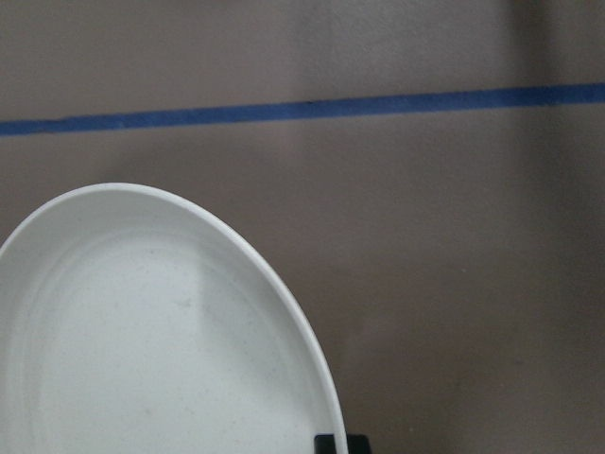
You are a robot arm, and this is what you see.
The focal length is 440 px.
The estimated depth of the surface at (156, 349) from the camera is 20.4 centimetres.
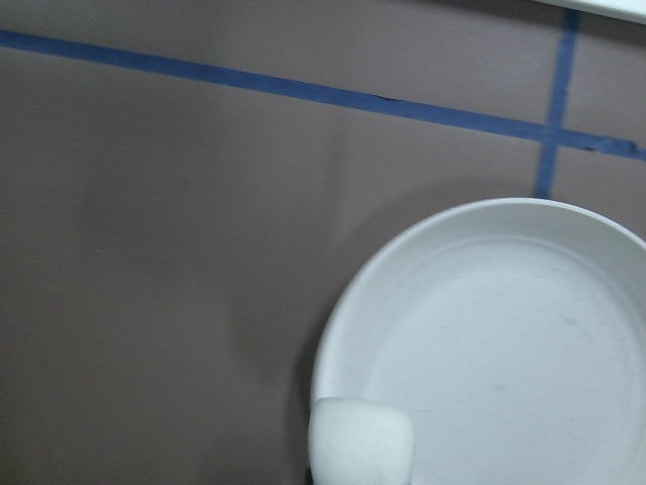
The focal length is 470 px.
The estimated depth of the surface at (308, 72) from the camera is 27.2 centimetres.
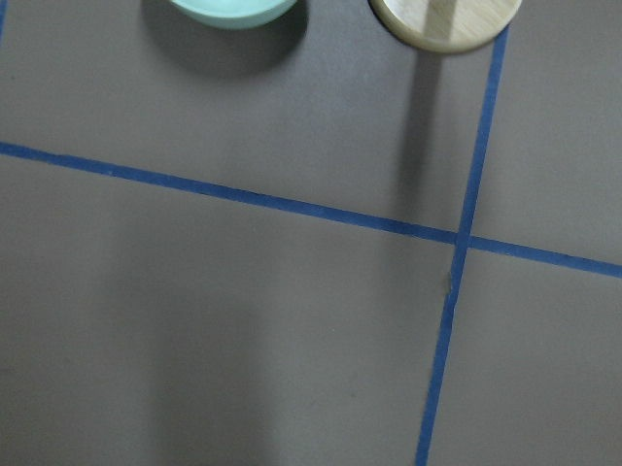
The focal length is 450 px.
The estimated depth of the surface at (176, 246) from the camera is 35.8 centimetres.
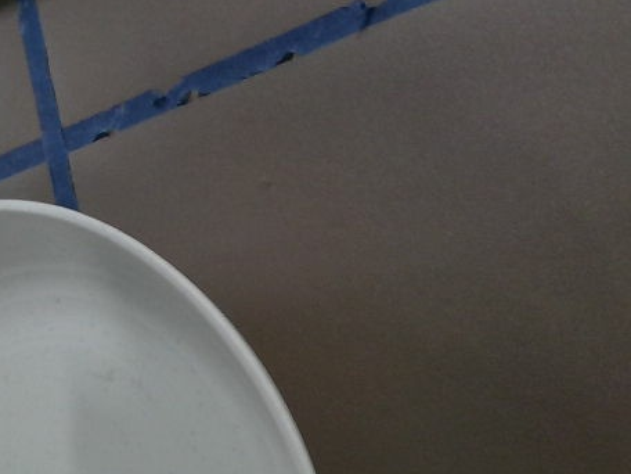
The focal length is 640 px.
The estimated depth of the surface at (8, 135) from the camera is 24.9 centimetres.
